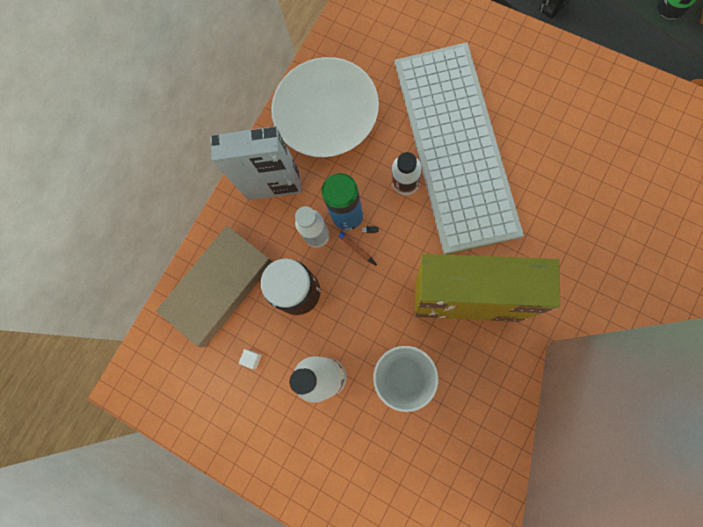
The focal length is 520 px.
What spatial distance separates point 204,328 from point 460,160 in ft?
1.63

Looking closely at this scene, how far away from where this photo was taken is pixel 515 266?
0.62 meters

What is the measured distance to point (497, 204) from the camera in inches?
33.23

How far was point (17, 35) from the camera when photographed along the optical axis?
74.1 centimetres

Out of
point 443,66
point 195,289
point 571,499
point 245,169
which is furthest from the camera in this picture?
point 443,66

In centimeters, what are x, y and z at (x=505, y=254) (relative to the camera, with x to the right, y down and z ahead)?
(25.0, -1.5, 84.1)

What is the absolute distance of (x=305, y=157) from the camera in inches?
35.57

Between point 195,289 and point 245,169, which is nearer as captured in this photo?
point 245,169

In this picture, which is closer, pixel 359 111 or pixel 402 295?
pixel 402 295

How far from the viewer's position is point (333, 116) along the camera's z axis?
0.91 meters

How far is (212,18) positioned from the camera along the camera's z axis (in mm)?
1116

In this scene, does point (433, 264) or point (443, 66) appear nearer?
point (433, 264)

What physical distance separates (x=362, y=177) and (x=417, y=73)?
0.676 feet

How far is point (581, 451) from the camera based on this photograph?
59.0cm

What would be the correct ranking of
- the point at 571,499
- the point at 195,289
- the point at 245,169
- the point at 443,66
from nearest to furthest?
the point at 571,499 → the point at 245,169 → the point at 195,289 → the point at 443,66

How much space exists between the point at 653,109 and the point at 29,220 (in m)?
1.09

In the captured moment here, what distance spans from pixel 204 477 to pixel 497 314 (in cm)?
74.2

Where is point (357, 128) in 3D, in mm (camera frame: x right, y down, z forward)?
(10, -232, 894)

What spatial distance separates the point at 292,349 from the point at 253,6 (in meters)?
0.86

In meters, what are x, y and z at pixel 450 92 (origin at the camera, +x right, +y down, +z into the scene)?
(0.168, -0.291, 0.885)

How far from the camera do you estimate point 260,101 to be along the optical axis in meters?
1.49

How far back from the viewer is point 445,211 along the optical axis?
0.85m

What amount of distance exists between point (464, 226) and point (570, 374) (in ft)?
0.93
